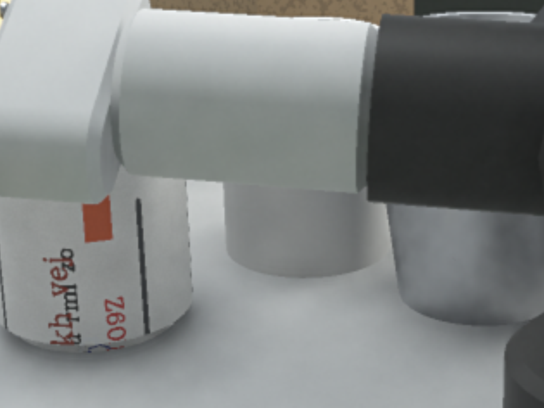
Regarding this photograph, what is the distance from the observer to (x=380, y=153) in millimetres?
371

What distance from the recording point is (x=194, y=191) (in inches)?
27.80

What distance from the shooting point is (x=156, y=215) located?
53.9cm

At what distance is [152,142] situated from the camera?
0.382m

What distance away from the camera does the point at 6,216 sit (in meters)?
0.535

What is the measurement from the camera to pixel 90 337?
54.2 cm

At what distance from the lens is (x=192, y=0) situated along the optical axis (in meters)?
0.741
